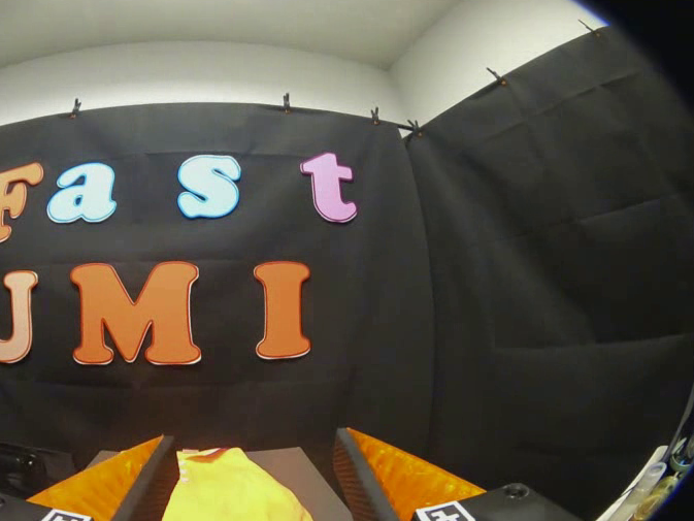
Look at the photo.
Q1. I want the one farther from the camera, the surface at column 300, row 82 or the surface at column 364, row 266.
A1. The surface at column 300, row 82

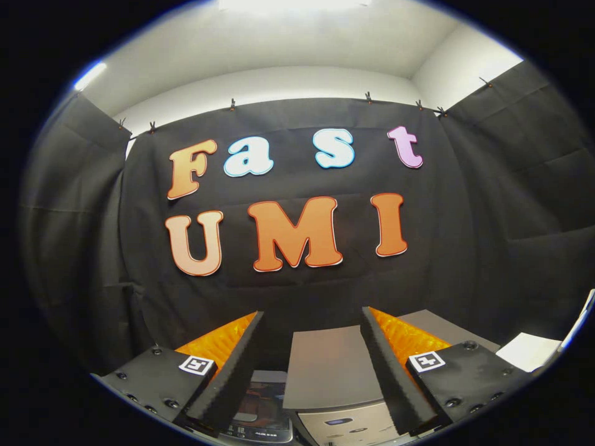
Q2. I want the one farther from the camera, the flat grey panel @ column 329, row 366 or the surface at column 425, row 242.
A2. The surface at column 425, row 242

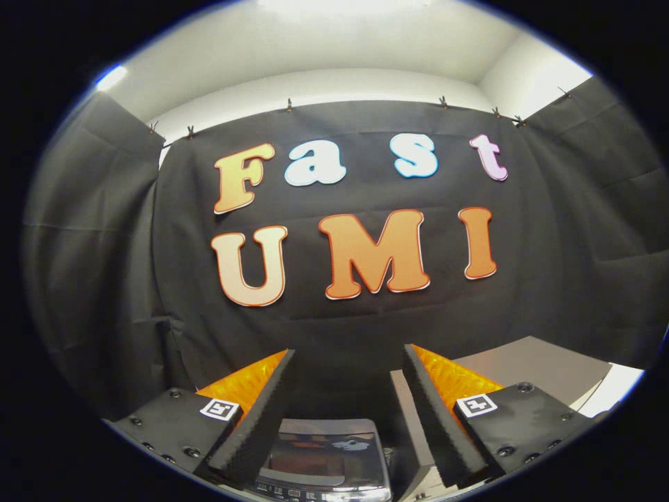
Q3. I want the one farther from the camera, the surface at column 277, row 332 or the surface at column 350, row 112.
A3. The surface at column 350, row 112

